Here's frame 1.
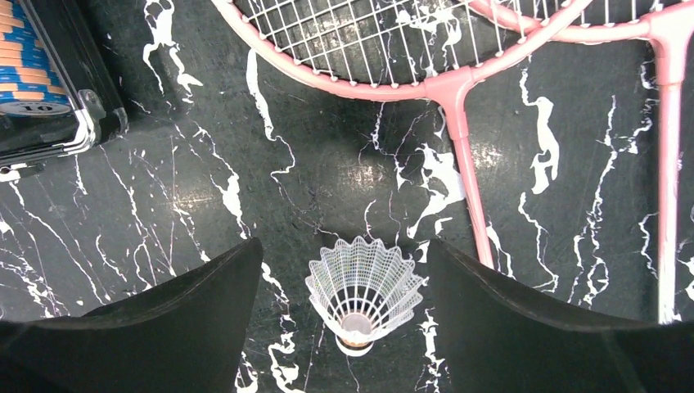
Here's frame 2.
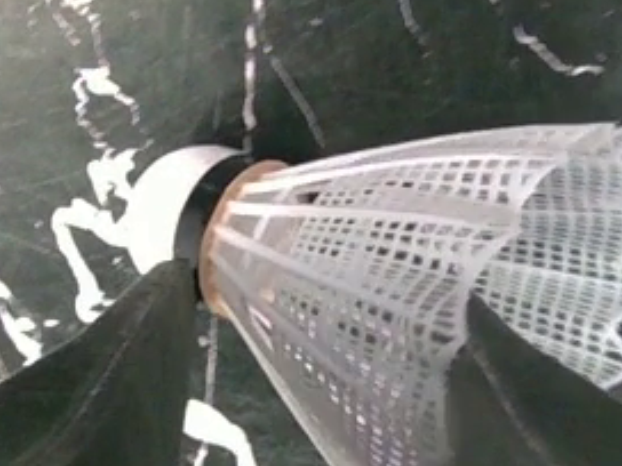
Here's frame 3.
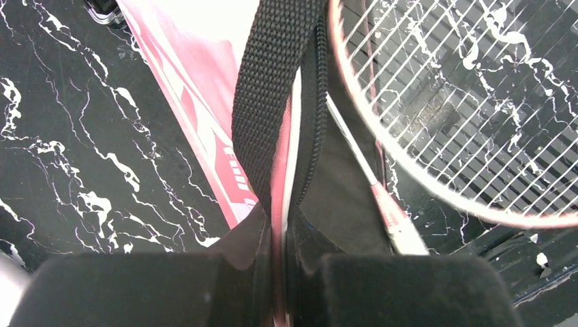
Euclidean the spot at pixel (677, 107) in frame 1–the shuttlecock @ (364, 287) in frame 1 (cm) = 18.8
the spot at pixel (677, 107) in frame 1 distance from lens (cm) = 16.3
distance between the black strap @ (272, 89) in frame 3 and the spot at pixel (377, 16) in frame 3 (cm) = 26.1
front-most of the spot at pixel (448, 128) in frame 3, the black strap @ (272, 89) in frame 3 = black strap @ (272, 89) in frame 3
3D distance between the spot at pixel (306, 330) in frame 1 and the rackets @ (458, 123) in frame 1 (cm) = 18.1
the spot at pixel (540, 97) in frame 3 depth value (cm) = 31.1
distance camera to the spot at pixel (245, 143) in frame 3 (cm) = 10.4
